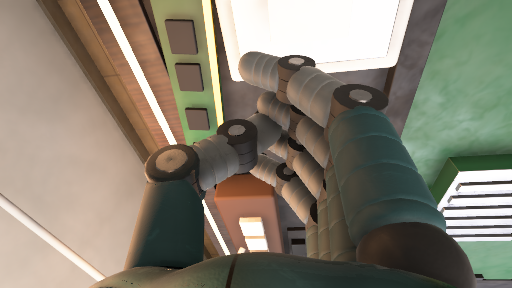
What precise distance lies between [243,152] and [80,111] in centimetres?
129.0

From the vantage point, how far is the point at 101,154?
3.992 ft

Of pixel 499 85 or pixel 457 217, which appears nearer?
pixel 499 85

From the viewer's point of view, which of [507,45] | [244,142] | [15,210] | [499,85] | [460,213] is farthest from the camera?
[15,210]

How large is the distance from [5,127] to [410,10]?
45.58 inches

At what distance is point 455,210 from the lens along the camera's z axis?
492mm

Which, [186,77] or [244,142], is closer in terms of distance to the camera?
[244,142]

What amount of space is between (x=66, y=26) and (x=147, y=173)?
4.384 ft

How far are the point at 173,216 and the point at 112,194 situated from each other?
1.42m

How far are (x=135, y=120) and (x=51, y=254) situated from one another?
755mm

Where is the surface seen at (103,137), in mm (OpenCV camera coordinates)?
(-788, -34, 1238)

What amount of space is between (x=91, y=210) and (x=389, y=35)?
4.395ft

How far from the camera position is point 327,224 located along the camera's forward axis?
0.10m

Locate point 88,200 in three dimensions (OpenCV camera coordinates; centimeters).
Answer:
(-78.3, 26.4, 112.0)

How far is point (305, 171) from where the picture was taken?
0.12m

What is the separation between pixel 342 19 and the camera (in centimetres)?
26.5

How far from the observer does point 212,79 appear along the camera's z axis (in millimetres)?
371

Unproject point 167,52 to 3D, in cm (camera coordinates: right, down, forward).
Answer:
(-13.0, -13.5, 35.2)

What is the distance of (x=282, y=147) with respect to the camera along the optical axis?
0.445 ft

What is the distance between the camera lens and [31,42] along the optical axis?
0.91 m

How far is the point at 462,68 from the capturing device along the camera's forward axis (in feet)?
1.12

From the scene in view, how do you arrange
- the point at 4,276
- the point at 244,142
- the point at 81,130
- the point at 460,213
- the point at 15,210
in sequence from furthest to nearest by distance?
the point at 81,130
the point at 4,276
the point at 15,210
the point at 460,213
the point at 244,142

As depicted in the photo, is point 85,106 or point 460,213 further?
point 85,106
